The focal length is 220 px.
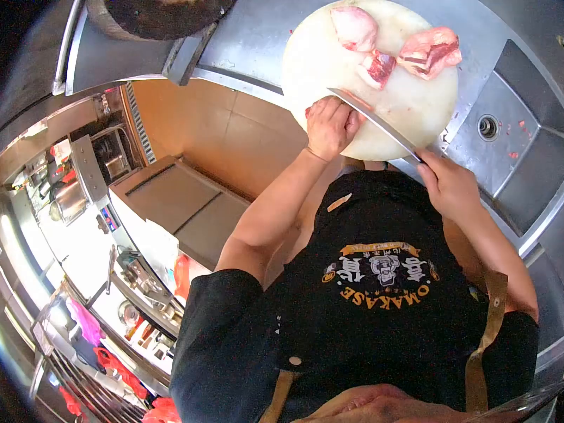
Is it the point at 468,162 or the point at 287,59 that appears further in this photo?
the point at 468,162

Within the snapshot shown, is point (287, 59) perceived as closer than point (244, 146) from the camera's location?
Yes

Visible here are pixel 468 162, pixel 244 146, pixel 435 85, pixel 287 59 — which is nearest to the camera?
pixel 435 85

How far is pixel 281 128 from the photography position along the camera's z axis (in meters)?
1.31

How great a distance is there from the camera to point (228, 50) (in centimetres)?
48.4

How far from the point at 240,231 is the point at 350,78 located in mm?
391

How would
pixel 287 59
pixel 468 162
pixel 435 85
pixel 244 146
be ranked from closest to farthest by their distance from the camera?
pixel 435 85 → pixel 287 59 → pixel 468 162 → pixel 244 146

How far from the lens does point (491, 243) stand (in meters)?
0.21

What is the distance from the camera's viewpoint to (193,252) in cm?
134.0

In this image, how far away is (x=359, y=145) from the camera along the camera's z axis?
44.2 cm

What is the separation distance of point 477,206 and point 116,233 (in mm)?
2973

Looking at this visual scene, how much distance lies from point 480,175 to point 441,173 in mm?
627

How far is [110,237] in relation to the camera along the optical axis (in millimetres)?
2106

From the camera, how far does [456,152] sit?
0.60 meters

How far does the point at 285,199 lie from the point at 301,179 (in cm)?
5.0

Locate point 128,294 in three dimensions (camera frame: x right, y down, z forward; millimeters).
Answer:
(-866, 433, 909)

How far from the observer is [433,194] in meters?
0.28

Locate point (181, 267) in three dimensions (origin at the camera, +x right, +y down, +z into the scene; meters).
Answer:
(-0.566, 0.300, 1.084)

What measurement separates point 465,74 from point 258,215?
56.6cm

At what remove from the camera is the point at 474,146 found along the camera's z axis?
54.6 centimetres

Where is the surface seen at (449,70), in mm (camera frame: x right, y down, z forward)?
(323, -298, 269)

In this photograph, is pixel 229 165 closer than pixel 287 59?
No

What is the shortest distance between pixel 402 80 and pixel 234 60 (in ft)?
1.44
